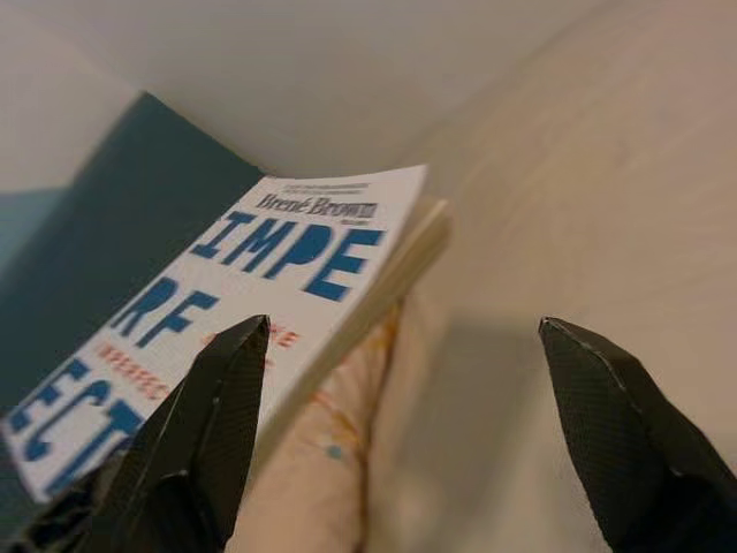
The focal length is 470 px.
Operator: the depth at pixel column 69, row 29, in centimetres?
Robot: Estimated at 89.6 cm.
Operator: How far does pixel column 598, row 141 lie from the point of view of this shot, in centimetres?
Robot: Roughly 53.0 cm.
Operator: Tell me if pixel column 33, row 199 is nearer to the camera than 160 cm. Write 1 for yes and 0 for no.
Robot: 1
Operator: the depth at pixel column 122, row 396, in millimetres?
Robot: Somewhere near 202 mm.
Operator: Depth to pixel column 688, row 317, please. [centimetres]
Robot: 36.0 cm, roughly.
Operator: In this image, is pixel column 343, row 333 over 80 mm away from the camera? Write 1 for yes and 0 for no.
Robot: 1
